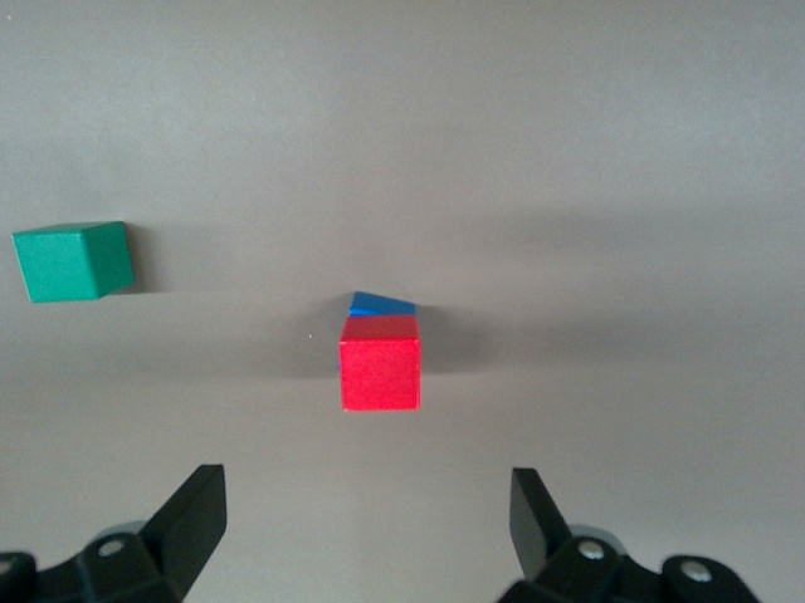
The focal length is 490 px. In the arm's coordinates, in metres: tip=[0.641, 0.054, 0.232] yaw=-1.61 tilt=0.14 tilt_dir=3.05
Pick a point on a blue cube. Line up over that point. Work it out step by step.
Blue cube: pixel (379, 302)
Going straight down, the gripper lands at: (387, 344)
Offset right in the picture ≈ -0.008 m
Offset up in the picture ≈ 0.007 m
Picture right, in the arm's axes = (cos(yaw), sin(yaw)) = (cos(-1.61), sin(-1.61)) = (-0.039, -0.999)
Picture up, in the arm's axes = (-sin(yaw), cos(yaw)) = (0.999, -0.039)
Move = offset right · picture right + offset up · picture up = -0.008 · (-0.039, -0.999) + 0.007 · (0.999, -0.039) = (0.007, 0.008) m
New position = tip + move = (0.641, 0.054) + (0.007, 0.008) = (0.648, 0.062) m
Length of the move = √(0.007² + 0.008²) = 0.011 m
Already lined up (within 0.02 m)? 0.011 < 0.02, so yes
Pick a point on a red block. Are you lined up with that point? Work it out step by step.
Red block: pixel (379, 362)
Going straight down, the gripper lands at: (387, 344)
Offset right in the picture ≈ -0.005 m
Offset up in the picture ≈ -0.012 m
Picture right, in the arm's axes = (cos(yaw), sin(yaw)) = (cos(-1.61), sin(-1.61)) = (-0.039, -0.999)
Picture up, in the arm's axes = (-sin(yaw), cos(yaw)) = (0.999, -0.039)
Move = offset right · picture right + offset up · picture up = -0.005 · (-0.039, -0.999) + (-0.012) · (0.999, -0.039) = (-0.012, 0.005) m
New position = tip + move = (0.641, 0.054) + (-0.012, 0.005) = (0.629, 0.059) m
Length of the move = √((-0.012)² + 0.005²) = 0.013 m
Lined up (within 0.02 m)? 0.013 < 0.02, so yes
